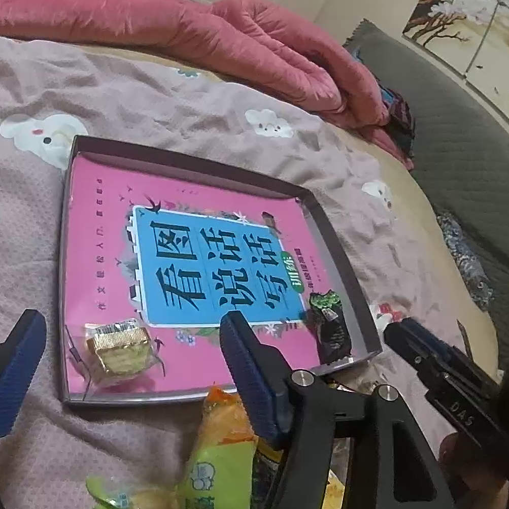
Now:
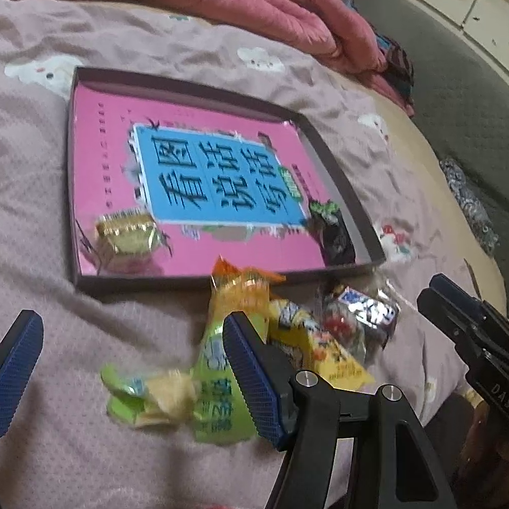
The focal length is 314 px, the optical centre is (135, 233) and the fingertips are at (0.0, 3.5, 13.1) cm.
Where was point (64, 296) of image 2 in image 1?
[51, 413]
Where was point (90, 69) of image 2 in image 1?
[90, 139]
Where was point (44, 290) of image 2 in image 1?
[31, 405]
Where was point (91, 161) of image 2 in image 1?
[85, 252]
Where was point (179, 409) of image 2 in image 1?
out of view
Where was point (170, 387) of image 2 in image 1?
[153, 503]
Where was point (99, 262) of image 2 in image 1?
[88, 377]
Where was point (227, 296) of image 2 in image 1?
[218, 424]
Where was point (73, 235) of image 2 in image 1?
[62, 342]
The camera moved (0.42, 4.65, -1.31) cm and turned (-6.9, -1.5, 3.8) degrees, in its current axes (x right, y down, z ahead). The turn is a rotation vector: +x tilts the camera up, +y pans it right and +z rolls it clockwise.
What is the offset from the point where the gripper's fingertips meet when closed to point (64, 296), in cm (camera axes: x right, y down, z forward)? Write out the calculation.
Match in image 1: (51, 413)
Lens distortion: too large to triangulate
Depth ≈ 16.9 cm
Right of the camera ≈ -4.0 cm
Down from the camera ≈ 3.5 cm
Offset = (right, down, depth) - fingertips = (-4.0, 3.5, 16.9) - (0.0, 3.5, 13.1) = (-4.0, 0.0, 3.8) cm
Between the fingers? no
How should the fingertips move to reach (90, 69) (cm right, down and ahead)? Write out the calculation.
Match in image 1: (90, 139)
Lens distortion: too large to triangulate
Depth ≈ 28.2 cm
Right of the camera ≈ -4.6 cm
Down from the camera ≈ -16.4 cm
Offset = (right, down, depth) - fingertips = (-4.6, -16.4, 28.2) - (0.0, 3.5, 13.1) = (-4.6, -19.9, 15.1) cm
Between the fingers? no
